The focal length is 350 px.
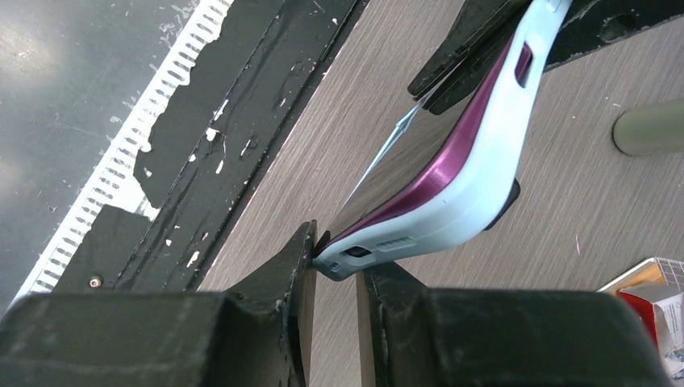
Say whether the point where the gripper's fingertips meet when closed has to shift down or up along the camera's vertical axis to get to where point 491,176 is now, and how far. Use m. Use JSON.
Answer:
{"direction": "up", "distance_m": 0.021}

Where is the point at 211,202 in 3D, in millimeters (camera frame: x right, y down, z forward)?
(-133, 8, 349)

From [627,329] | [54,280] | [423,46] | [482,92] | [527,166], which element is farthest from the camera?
[527,166]

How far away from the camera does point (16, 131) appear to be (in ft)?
1.026

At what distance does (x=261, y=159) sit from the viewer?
359mm

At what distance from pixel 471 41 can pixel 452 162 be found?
0.088 metres

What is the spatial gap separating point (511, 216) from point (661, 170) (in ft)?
0.765

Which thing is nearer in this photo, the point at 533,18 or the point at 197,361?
the point at 197,361

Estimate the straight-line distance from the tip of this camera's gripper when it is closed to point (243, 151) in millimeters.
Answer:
236

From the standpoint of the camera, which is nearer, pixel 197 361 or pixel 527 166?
pixel 197 361

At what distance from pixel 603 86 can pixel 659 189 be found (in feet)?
0.524

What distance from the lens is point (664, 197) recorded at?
1.512ft

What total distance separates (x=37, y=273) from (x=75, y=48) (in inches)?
8.31

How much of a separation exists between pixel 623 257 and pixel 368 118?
0.381 m

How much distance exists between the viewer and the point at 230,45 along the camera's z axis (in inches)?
13.66

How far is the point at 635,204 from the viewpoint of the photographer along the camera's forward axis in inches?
17.79

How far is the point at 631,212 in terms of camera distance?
0.451 m

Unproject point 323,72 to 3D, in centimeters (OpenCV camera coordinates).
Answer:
(-2.2, -12.9, 37.0)

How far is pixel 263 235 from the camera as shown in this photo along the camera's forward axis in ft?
1.182

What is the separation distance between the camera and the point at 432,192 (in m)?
0.073

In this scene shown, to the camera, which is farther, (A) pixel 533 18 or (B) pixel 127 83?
(B) pixel 127 83

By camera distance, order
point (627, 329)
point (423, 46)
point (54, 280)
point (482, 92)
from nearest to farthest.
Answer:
point (627, 329) < point (482, 92) < point (54, 280) < point (423, 46)

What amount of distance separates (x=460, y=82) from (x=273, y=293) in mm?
117

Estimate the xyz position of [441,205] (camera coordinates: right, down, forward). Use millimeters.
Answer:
(20, 2, 73)

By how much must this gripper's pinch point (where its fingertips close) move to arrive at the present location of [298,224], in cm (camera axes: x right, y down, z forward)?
(-4.5, 1.5, 21.8)

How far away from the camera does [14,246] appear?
1.031 feet

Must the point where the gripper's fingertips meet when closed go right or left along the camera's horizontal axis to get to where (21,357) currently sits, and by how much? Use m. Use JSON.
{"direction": "left", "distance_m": 0.025}
